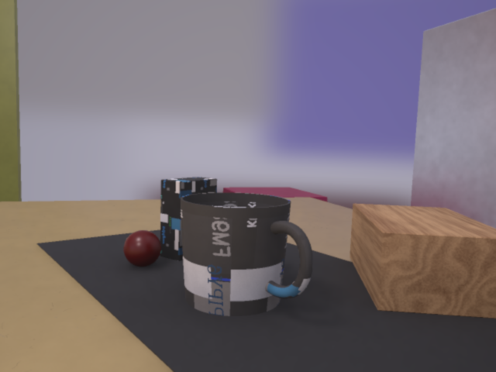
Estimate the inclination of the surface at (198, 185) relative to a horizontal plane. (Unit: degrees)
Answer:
90°
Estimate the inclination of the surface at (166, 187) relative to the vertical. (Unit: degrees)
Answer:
0°
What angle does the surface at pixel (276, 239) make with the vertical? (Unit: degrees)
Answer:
4°
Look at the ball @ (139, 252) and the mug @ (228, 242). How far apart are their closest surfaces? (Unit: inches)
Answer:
2.7 inches
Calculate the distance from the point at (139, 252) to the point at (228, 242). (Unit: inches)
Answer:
6.0 inches
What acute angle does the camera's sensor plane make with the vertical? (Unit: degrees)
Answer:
6°
